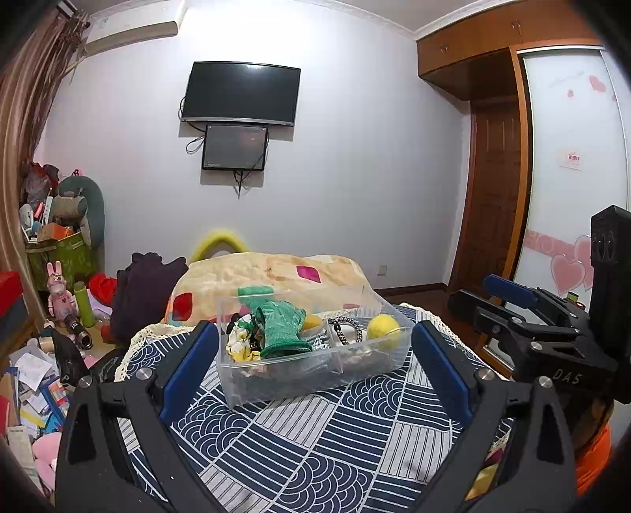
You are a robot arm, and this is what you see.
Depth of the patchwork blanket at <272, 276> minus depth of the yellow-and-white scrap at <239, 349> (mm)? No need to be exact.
About 551 millimeters

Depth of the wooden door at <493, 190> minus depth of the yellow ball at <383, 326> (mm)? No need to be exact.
About 1398 millimeters

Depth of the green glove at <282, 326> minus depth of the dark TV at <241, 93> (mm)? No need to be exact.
About -954 millimeters

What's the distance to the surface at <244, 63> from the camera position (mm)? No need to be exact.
About 1146 millimeters

